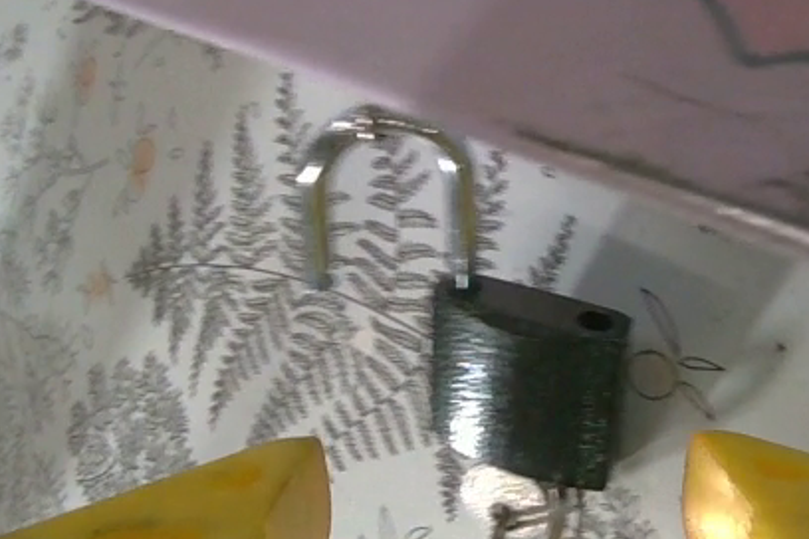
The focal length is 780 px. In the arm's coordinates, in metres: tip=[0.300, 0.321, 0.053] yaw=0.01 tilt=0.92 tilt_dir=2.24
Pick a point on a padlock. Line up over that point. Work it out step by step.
Padlock: pixel (530, 385)
Spot straight below the gripper: (632, 453)
Error right in the picture: about -0.010 m
Error up in the picture: about 0.010 m
Picture right, in the arm's axes = (cos(yaw), sin(yaw)) = (cos(0.01), sin(0.01)) = (1.000, 0.010)
Picture up, in the arm's axes = (-sin(yaw), cos(yaw)) = (-0.010, 1.000)
Move = error right * picture right + error up * picture up = -0.010 * (1.000, 0.010) + 0.010 * (-0.010, 1.000) = (-0.010, 0.010) m
Goal = tip + move = (0.300, 0.321) + (-0.010, 0.010) = (0.290, 0.331) m
Length of the move = sqrt((-0.010)^2 + 0.010^2) = 0.014 m
Already lined up (within 0.02 m)? 0.014 < 0.02, so yes
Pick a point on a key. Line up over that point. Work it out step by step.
Key: pixel (496, 492)
Spot straight below the gripper: (632, 453)
Error right in the picture: about -0.033 m
Error up in the picture: about -0.009 m
Picture right, in the arm's axes = (cos(yaw), sin(yaw)) = (cos(0.01), sin(0.01)) = (1.000, 0.010)
Picture up, in the arm's axes = (-sin(yaw), cos(yaw)) = (-0.010, 1.000)
Move = error right * picture right + error up * picture up = -0.033 * (1.000, 0.010) + (-0.009) * (-0.010, 1.000) = (-0.033, -0.009) m
Goal = tip + move = (0.300, 0.321) + (-0.033, -0.009) = (0.267, 0.312) m
Length of the move = sqrt((-0.033)^2 + (-0.009)^2) = 0.034 m
Already lined up (within 0.02 m)? 0.034 >= 0.02, so no
